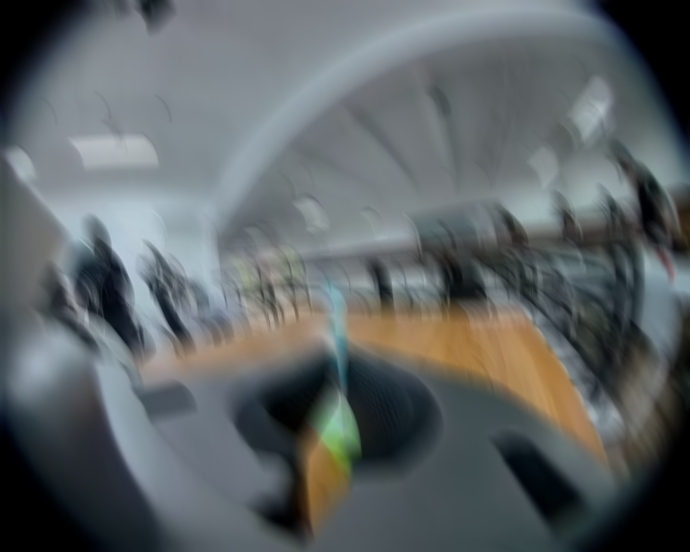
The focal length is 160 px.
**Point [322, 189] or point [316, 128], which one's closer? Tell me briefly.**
Point [316, 128] is in front.

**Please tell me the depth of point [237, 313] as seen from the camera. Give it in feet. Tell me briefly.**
5.1 feet or so.

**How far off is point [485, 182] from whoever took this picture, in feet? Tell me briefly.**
Approximately 14.0 feet.

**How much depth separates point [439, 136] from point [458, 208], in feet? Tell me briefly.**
Roughly 7.3 feet.

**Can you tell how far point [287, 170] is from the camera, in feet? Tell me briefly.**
Estimated at 12.1 feet.

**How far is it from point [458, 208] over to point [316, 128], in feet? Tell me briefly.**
That's roughly 19.8 feet.

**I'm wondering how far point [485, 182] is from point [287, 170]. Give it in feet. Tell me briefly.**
Best guess: 21.5 feet.

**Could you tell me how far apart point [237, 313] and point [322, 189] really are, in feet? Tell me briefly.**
I'd say 15.7 feet.

